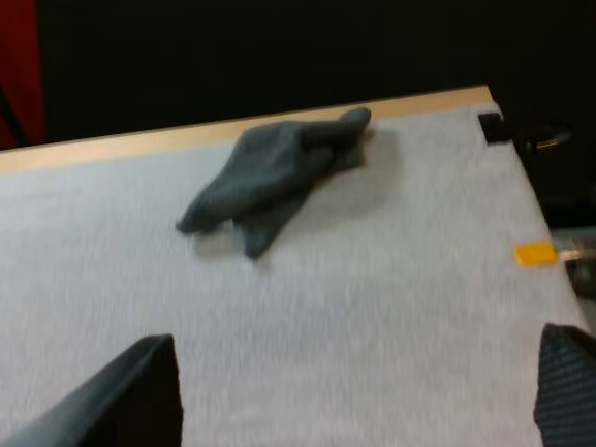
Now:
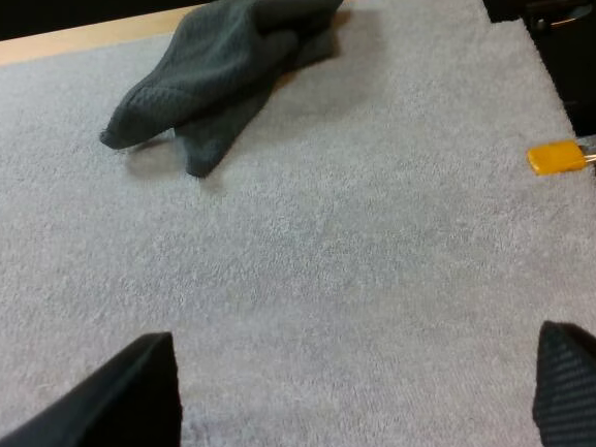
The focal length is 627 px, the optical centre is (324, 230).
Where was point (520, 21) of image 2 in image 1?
[510, 144]
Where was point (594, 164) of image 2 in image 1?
[564, 261]
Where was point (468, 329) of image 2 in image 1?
[463, 382]
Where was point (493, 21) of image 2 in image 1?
[489, 143]
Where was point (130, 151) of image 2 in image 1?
[196, 236]
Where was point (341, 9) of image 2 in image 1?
[367, 129]
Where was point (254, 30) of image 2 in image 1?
[299, 148]
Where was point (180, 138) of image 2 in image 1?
[237, 227]
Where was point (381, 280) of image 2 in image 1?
[397, 343]
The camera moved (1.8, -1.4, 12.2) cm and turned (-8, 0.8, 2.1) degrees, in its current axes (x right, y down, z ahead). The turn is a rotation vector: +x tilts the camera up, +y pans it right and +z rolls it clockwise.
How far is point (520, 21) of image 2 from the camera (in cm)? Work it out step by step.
Same point in image 1: (510, 144)
Lens distortion: small
With the camera's turn undone = (510, 144) rotated by (8, -0.8, -2.1) degrees = (501, 46)
Parallax in y = 46 - 21 = 25 px
Pixels from centre = 46 - 230 = -184 px
Depth = (focal length * move down - pixels from centre * move ahead) / parallax = (627 * (-1.4) - (-184) * 12.2) / 25 = (-877.8 - (-2244.8)) / 25 = 1367 / 25 = 54.7 cm
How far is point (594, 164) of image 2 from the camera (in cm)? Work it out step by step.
Same point in image 1: (564, 261)
Lens distortion: small
With the camera's turn undone = (564, 261) rotated by (8, -0.8, -2.1) degrees = (554, 165)
Parallax in x = 554 - 594 = -40 px
Pixels from centre = 554 - 324 = 230 px
Depth = (focal length * move right - pixels from centre * move ahead) / parallax = (627 * 1.8 - 230 * 12.2) / (-40) = (1128.6 - 2806) / (-40) = -1677.4 / (-40) = 41.9 cm
